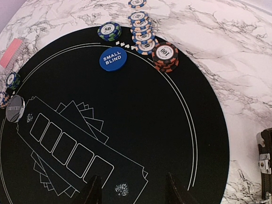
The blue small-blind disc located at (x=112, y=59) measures 0.049 metres across.
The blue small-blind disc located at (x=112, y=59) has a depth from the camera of 0.268 metres.
